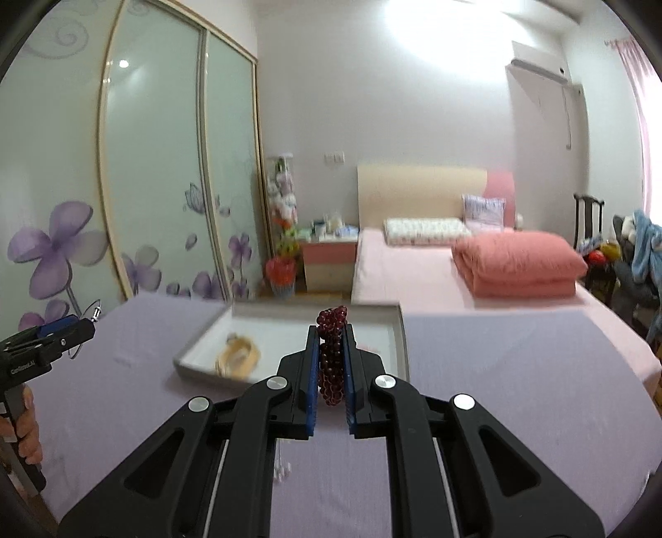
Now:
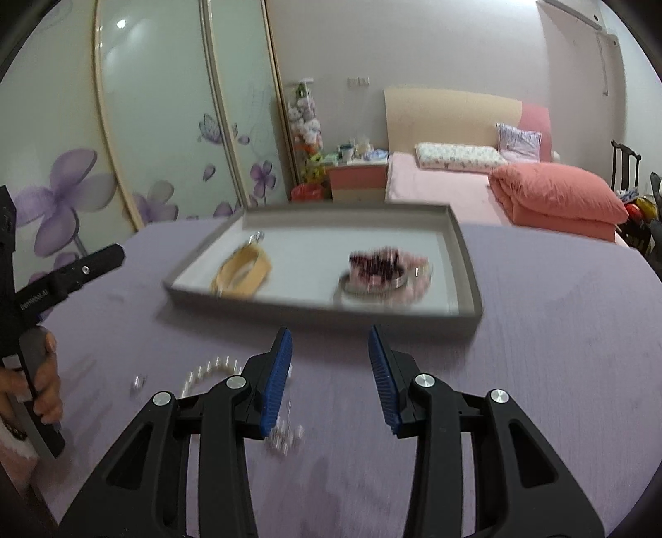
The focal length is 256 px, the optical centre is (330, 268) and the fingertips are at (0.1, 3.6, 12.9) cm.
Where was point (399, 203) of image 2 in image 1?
[360, 304]
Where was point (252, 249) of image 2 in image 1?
[244, 341]
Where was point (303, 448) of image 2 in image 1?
[291, 477]
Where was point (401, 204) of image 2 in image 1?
[361, 305]
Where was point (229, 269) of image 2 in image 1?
[227, 353]
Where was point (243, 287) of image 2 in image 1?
[240, 371]
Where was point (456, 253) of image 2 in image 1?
[400, 345]
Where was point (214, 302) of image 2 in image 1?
[217, 380]
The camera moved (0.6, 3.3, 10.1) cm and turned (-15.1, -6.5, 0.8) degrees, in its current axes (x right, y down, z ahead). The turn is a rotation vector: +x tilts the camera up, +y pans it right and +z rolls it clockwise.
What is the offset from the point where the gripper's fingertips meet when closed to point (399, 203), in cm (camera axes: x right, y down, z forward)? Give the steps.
Same point in image 1: (360, 304)
Lens distortion: too large to triangulate
Depth ~ 34.1 cm
Right of the camera ~ 9.6 cm
Down from the camera ~ -9.1 cm
From the fingertips = (right, down, depth) - fingertips = (9.6, -9.1, 34.1) - (0.1, 3.6, 12.9) = (9.5, -12.7, 21.2) cm
Between the fingers? no
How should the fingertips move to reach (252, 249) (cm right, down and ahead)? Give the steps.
Same point in image 1: (244, 341)
Lens distortion: too large to triangulate
Depth ~ 27.6 cm
Right of the camera ~ -8.8 cm
Down from the camera ~ -2.1 cm
From the fingertips = (right, down, depth) - fingertips = (-8.8, -2.1, 27.6) - (0.1, 3.6, 12.9) = (-8.9, -5.7, 14.7) cm
Between the fingers? no
